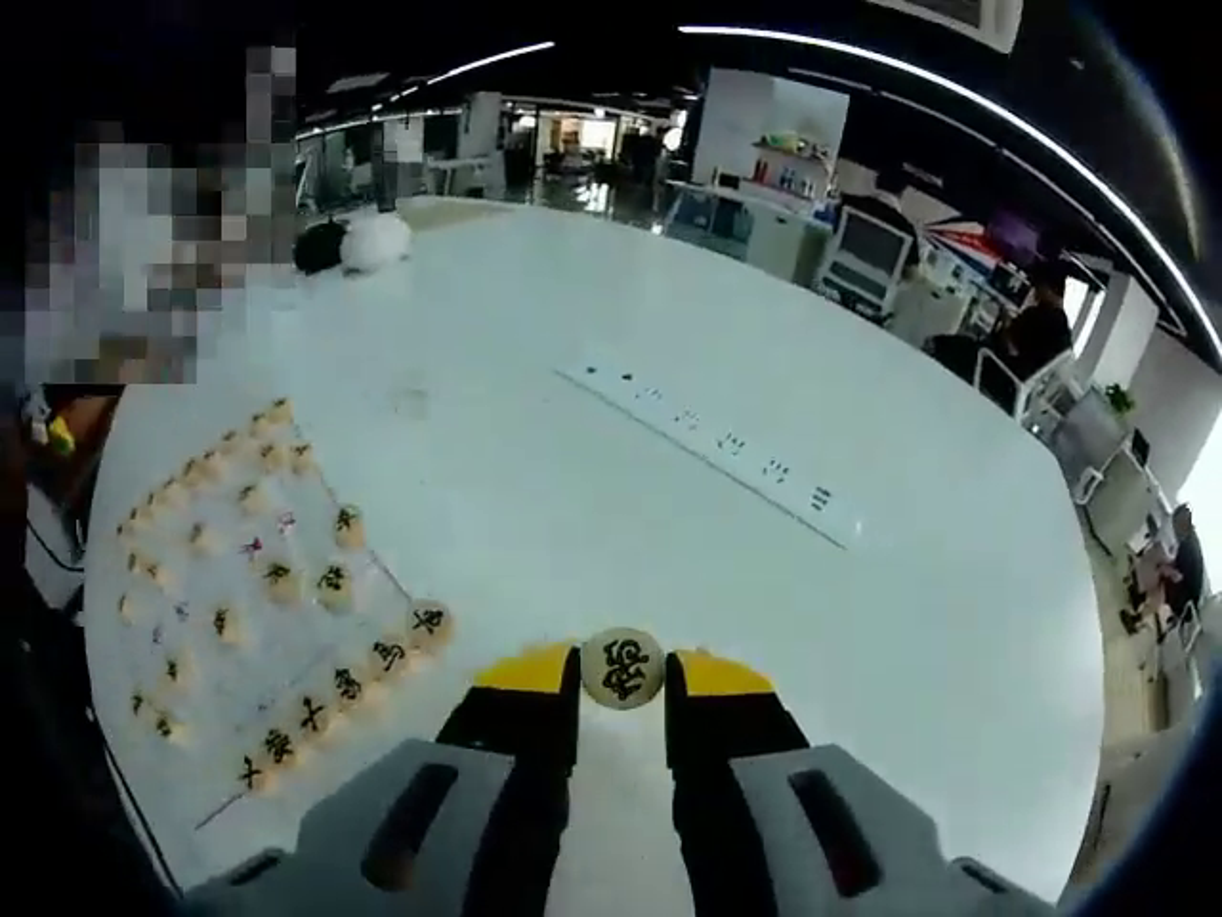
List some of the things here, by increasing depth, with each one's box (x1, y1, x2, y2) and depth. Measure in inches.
- white round object: [315, 564, 353, 611]; 6.8 in
- white round object: [334, 504, 365, 550]; 8.2 in
- white round object: [340, 214, 411, 273]; 20.5 in
- black round object: [294, 220, 348, 275]; 21.4 in
- computer monitor: [840, 212, 905, 273]; 66.9 in
- white office chair: [813, 206, 915, 321]; 71.2 in

